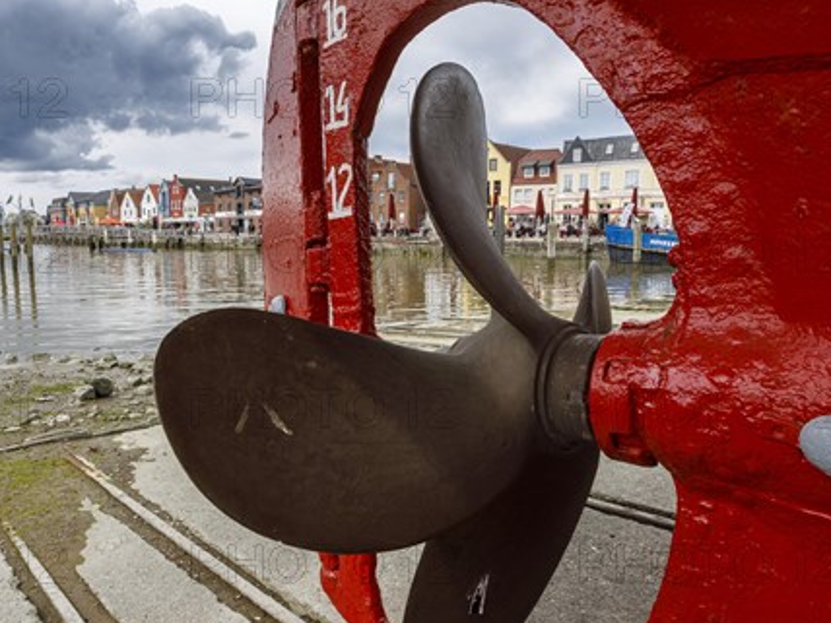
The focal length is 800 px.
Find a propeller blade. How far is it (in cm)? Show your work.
Position in the image: (342, 426)
Edges: (160, 410), (529, 445)
Span in the image = √((529 - 160)² + (445 - 410)²) = 371 px
Actual span ≈ 66.5 cm
Depth = focal length × actual span / span in the image = 800 × 66.5 / 371 = 143.4 cm
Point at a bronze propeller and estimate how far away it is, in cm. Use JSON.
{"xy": [406, 420], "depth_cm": 146.7}
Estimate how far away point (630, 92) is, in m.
1.359
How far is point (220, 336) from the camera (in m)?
1.402
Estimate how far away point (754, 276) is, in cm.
132.3
